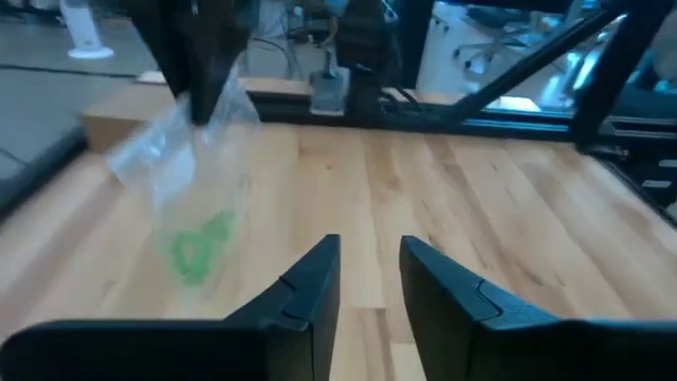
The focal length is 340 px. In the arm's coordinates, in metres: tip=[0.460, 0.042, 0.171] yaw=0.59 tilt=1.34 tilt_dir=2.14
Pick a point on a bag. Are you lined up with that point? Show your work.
Bag: at (175, 146)
Where the gripper would land if lowered straight down: below the picture
Gap right in the picture: about -0.113 m
Gap up in the picture: about 0.113 m
Picture right, in the arm's axes = (cos(yaw), sin(yaw)) = (cos(0.59), sin(0.59)) = (0.831, 0.556)
Picture up, in the arm's axes = (-sin(yaw), cos(yaw)) = (-0.556, 0.831)
Move = gap right * picture right + gap up * picture up = -0.113 * (0.831, 0.556) + 0.113 * (-0.556, 0.831) = (-0.157, 0.031) m
New position = tip + move = (0.460, 0.042) + (-0.157, 0.031) = (0.303, 0.073) m
Length of the move = sqrt((-0.157)^2 + 0.031^2) = 0.160 m
Lined up (within 0.02 m)? 0.160 >= 0.02, so no
